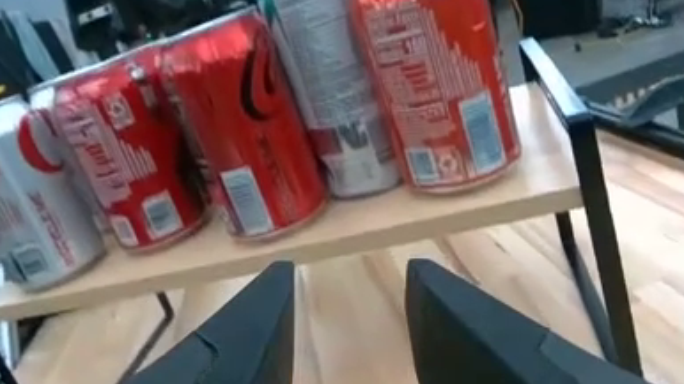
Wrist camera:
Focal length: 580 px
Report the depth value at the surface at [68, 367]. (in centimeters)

Depth: 57.1 cm.

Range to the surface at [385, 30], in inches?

It's roughly 10.8 in from the lens.

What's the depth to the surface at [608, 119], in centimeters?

67.1 cm.

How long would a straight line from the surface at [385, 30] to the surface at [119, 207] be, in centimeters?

~20.1 cm

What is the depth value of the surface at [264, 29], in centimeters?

Close to 30.8 cm.

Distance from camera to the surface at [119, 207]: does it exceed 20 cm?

Yes

